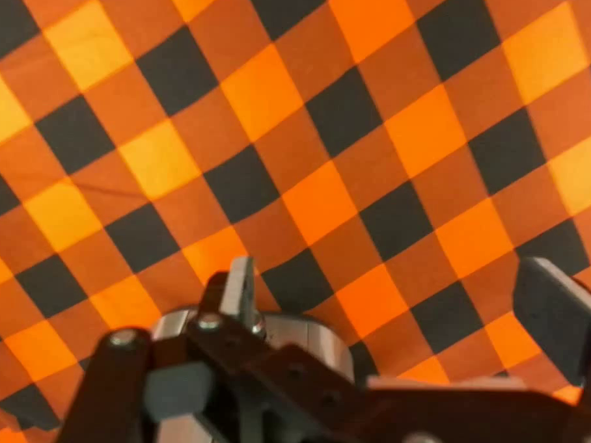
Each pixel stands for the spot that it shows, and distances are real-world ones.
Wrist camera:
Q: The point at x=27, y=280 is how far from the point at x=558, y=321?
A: approx. 13.7 inches
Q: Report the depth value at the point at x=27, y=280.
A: approx. 13.8 inches
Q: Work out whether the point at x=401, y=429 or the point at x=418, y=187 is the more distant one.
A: the point at x=418, y=187
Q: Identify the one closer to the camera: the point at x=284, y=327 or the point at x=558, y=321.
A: the point at x=558, y=321
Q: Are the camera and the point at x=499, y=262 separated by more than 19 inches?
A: no
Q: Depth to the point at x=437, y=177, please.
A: approx. 12.2 inches
